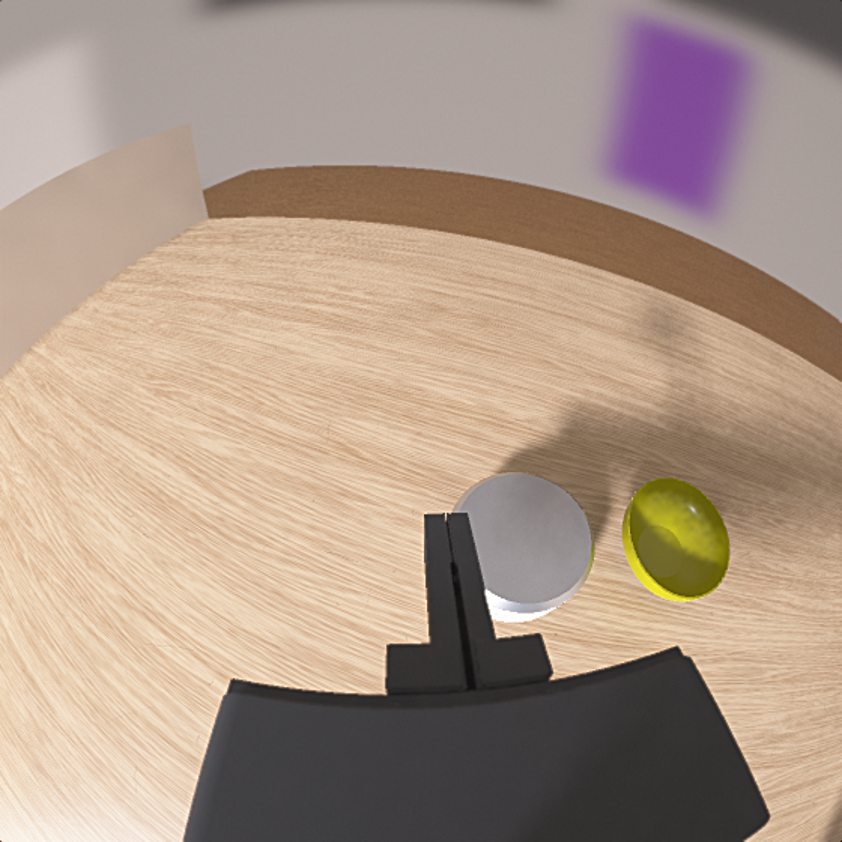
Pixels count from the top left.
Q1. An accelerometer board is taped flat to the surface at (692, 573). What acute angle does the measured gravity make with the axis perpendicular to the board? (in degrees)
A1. 32

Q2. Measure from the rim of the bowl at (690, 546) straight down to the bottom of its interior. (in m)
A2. 0.03

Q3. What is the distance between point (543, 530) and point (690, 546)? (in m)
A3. 0.13

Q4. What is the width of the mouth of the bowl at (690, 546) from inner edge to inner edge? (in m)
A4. 0.09

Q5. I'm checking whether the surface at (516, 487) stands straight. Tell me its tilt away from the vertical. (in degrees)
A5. 90

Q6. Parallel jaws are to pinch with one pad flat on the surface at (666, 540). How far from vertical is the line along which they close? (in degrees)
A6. 0

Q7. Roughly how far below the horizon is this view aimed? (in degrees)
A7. 49

